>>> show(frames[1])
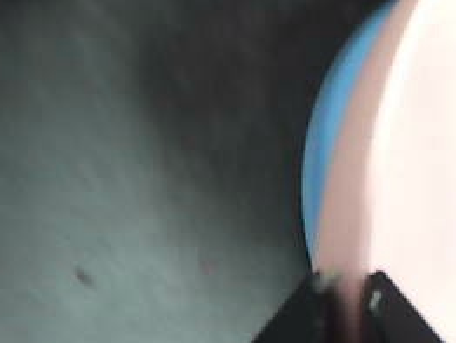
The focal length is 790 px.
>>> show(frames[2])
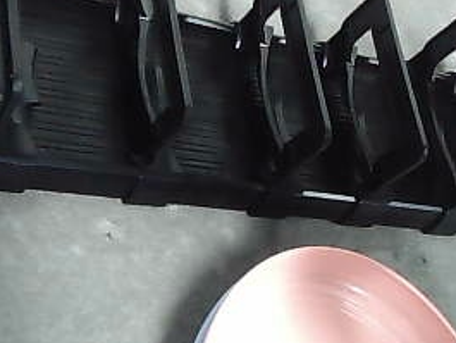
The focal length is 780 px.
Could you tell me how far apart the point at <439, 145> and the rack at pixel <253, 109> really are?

13.5cm

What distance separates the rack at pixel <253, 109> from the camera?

45.3cm

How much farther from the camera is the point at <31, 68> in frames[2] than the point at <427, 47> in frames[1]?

20.4cm

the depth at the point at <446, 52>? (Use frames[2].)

50.6cm

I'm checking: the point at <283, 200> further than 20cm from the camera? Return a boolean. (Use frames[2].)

true

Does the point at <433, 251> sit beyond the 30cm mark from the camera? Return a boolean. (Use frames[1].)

false

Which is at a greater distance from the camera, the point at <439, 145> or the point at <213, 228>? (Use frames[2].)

the point at <439, 145>

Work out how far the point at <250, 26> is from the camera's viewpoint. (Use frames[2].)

45.9cm

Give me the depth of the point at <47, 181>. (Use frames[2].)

36.4cm

